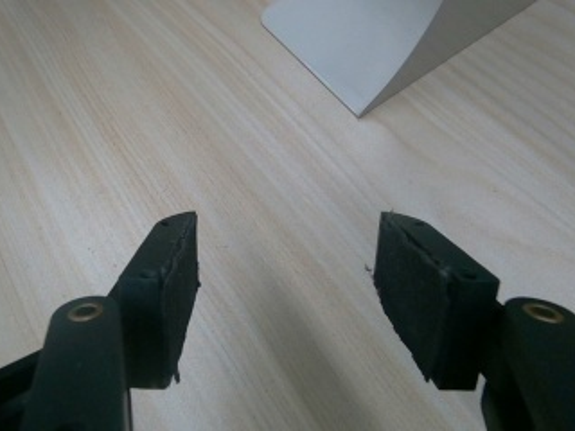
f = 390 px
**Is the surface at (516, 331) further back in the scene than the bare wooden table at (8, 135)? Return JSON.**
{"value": false}

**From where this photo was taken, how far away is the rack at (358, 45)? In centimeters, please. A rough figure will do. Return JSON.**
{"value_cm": 20}

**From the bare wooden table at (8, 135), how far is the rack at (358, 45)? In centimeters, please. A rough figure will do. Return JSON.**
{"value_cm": 18}

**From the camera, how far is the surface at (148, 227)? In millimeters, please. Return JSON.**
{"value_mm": 165}

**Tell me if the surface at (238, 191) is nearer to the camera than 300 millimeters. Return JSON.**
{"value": true}

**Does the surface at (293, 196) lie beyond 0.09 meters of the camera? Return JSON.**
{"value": true}

